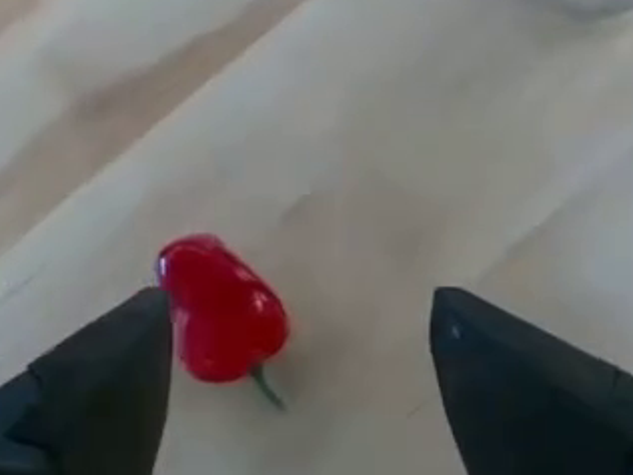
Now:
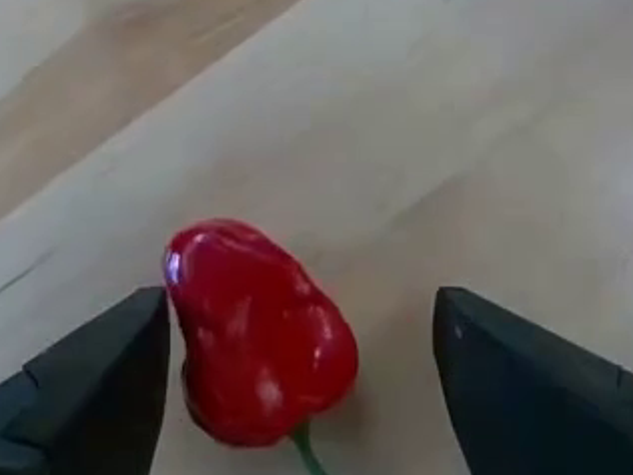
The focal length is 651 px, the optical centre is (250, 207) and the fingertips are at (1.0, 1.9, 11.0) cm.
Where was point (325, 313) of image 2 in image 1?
[265, 293]
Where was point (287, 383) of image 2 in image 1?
[244, 339]
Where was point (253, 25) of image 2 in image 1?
[178, 100]
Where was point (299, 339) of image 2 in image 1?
[250, 311]
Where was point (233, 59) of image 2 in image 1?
[165, 123]
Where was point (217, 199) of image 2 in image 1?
[160, 216]
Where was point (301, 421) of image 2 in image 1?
[256, 363]
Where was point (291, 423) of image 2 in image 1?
[249, 365]
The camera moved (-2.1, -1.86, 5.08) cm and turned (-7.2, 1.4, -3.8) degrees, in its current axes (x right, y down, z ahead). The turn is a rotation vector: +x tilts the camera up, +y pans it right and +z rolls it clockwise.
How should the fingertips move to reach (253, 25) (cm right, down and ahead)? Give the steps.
Same point in image 1: (178, 100)
Lens distortion: small
Without the rotation = (178, 100) rotated by (7.2, -1.4, 3.8) degrees = (170, 8)
Shift in x = 170 - 253 = -83 px
Pixels from centre = 170 - 250 = -80 px
Depth = (focal length × move right - pixels from centre × move ahead) / shift = (651 × (-2.1) - (-80) × 5.08) / (-83) = (-1367.1 - (-406.4)) / (-83) = -960.7 / (-83) = 11.6 cm
Right of the camera = (x - centre x) × depth / focal length = (253 - 250) × 11.6 / 651 = 0.1 cm
Down from the camera = (y - centre y) × depth / focal length = (25 - 207) × 11.6 / 651 = -3.2 cm
From the fingertips = (right, down, depth) - fingertips = (0.1, -3.2, 11.6) - (1.0, 1.9, 11.0) = (-0.9, -5.1, 0.6) cm
Between the fingers? no
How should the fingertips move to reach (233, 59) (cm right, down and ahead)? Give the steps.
Same point in image 1: (165, 123)
Lens distortion: small
Without the rotation = (165, 123) rotated by (7.2, -1.4, 3.8) degrees = (155, 31)
Shift in x = 155 - 233 = -78 px
Pixels from centre = 155 - 250 = -95 px
Depth = (focal length × move right - pixels from centre × move ahead) / shift = (651 × (-2.1) - (-95) × 5.08) / (-78) = (-1367.1 - (-482.6)) / (-78) = -884.5 / (-78) = 11.3 cm
Right of the camera = (x - centre x) × depth / focal length = (233 - 250) × 11.3 / 651 = -0.3 cm
Down from the camera = (y - centre y) × depth / focal length = (59 - 207) × 11.3 / 651 = -2.6 cm
From the fingertips = (right, down, depth) - fingertips = (-0.3, -2.6, 11.3) - (1.0, 1.9, 11.0) = (-1.3, -4.5, 0.3) cm
Between the fingers? no
